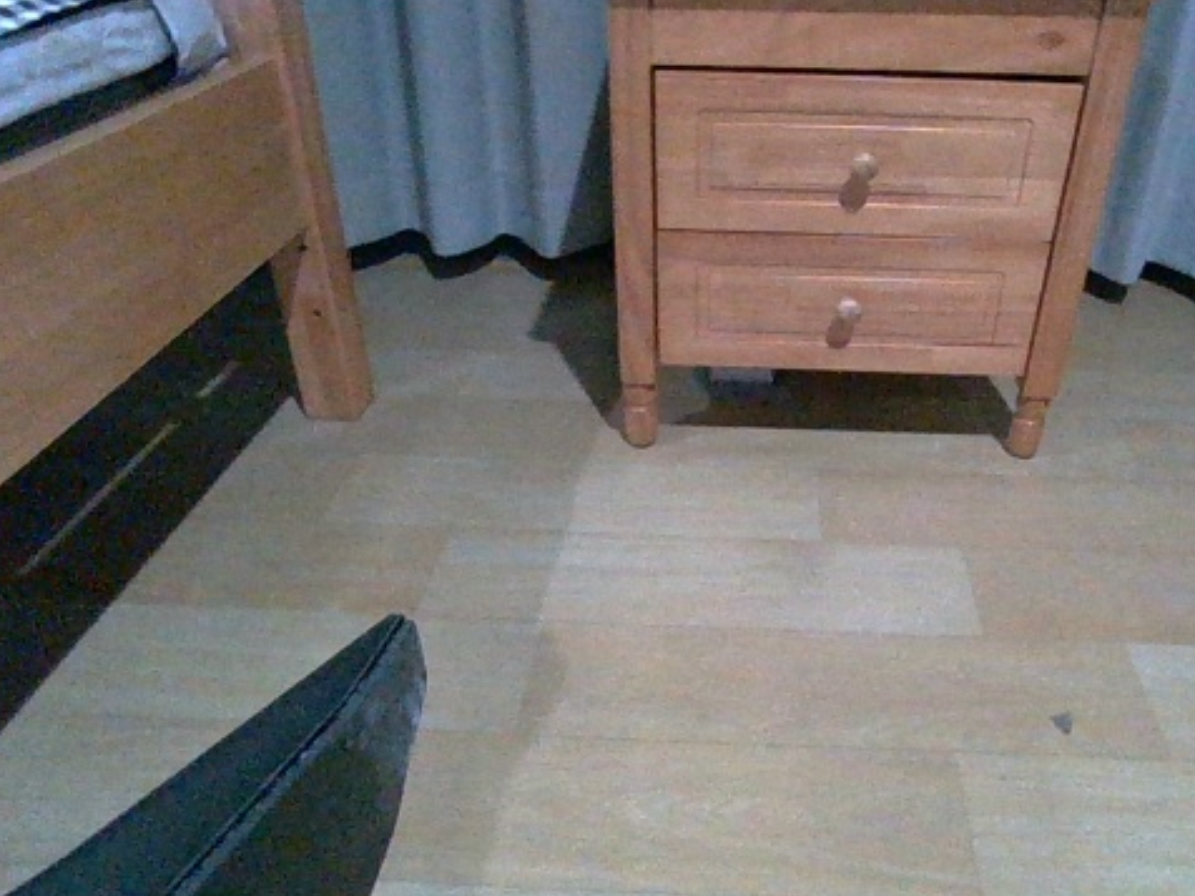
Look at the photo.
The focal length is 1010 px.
Operator: Which way should the camera pan to bring the nightstand @ (867, 109) to the centre of the view, right or left?
Robot: Right
Operator: To set a sponge in the same half of the image as the nightstand @ (867, 109), should the robot put it in the left or right half?
Robot: Right
